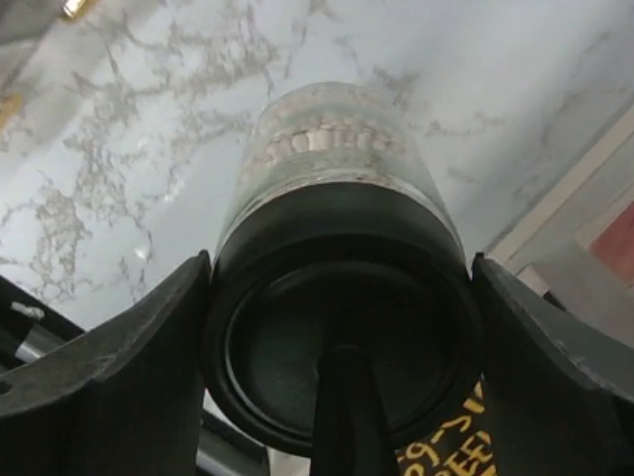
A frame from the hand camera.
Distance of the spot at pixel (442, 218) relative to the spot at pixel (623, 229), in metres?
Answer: Estimated: 0.163 metres.
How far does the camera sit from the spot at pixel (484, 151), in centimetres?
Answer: 32.2 centimetres, roughly.
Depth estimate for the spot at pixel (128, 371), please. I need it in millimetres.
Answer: Roughly 90 millimetres.
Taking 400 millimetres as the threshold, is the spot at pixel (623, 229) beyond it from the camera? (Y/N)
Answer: N.
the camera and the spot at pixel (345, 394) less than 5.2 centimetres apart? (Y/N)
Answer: N.
